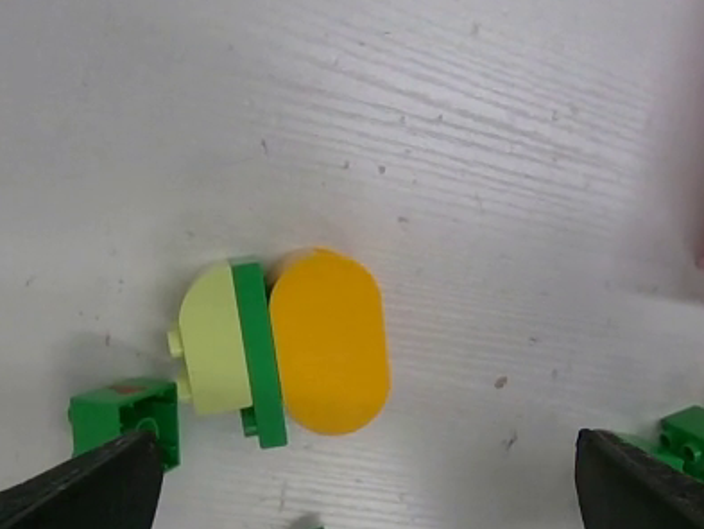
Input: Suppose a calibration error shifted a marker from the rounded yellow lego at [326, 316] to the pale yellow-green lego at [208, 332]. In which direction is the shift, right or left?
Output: Left
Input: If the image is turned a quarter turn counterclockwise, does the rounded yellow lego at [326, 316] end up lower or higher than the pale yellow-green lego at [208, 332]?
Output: Higher
